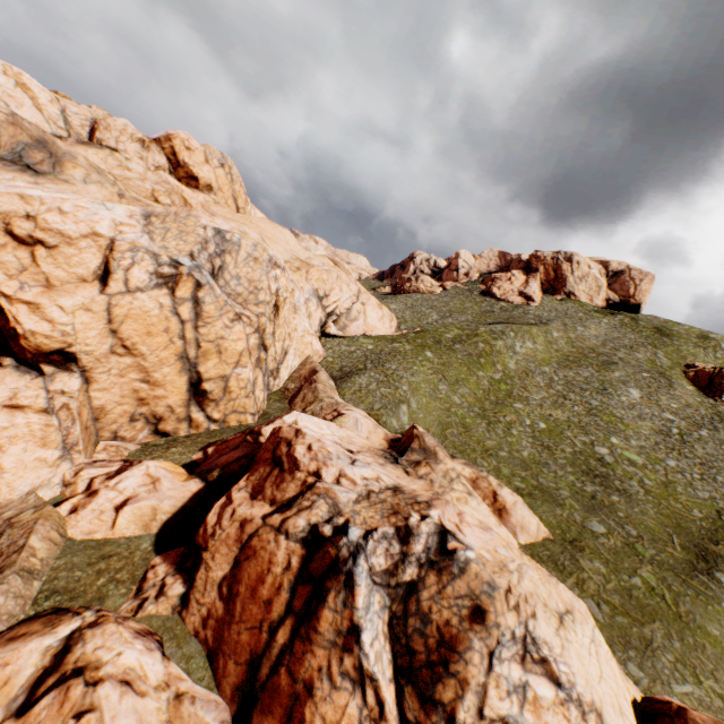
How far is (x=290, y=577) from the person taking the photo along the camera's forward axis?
1298 centimetres

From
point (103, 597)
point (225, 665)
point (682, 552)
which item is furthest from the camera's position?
point (682, 552)

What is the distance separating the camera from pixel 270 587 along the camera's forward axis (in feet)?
42.6

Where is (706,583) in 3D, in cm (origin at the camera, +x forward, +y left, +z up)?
(2123, -2021, -1297)

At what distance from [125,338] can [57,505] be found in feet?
30.4

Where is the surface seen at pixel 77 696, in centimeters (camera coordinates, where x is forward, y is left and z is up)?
(1011, 795, -934)

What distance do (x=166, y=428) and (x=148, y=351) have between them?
19.2ft

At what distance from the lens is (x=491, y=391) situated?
4262cm

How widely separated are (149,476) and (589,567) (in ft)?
83.9

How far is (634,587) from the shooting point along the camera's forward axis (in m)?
20.1

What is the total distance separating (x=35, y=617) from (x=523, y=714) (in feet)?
53.1

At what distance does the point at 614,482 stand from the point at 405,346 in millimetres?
24396

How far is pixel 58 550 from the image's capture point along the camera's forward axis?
15.6 m

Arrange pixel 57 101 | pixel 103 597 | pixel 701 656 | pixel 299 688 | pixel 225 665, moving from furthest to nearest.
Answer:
pixel 57 101, pixel 701 656, pixel 103 597, pixel 225 665, pixel 299 688

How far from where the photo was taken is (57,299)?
19312mm

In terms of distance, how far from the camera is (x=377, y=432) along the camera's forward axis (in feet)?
94.7

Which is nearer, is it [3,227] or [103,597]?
[103,597]

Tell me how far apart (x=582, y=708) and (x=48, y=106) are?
57.3 meters

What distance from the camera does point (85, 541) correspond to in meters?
16.4

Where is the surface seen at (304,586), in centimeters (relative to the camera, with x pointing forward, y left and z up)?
(1261, 199, -782)

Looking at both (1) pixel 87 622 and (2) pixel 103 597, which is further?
(2) pixel 103 597

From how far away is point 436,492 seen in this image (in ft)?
69.1

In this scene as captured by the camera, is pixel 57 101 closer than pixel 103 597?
No
